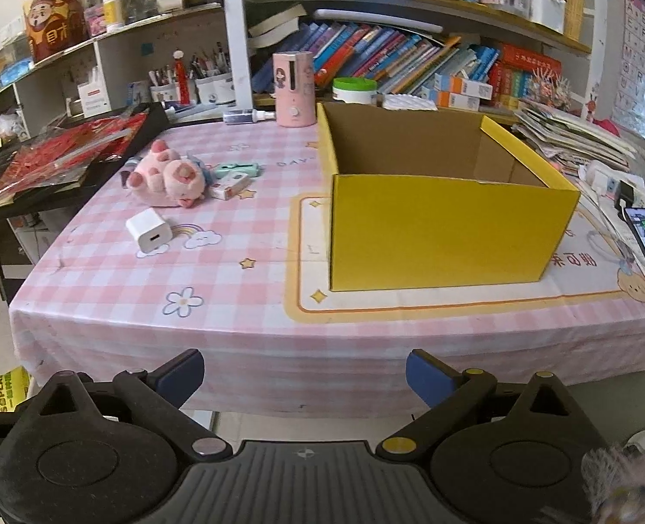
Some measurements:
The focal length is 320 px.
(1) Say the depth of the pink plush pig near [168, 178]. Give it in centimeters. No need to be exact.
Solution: 38 centimeters
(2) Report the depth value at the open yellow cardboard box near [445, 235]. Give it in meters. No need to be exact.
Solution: 0.27 meters
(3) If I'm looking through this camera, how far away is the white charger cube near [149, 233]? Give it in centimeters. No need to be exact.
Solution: 34 centimeters
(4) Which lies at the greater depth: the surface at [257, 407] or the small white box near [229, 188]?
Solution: the small white box near [229, 188]
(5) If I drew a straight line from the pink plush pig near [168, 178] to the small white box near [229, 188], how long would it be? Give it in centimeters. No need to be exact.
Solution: 9 centimeters
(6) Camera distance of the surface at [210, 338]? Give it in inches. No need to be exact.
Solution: 11 inches
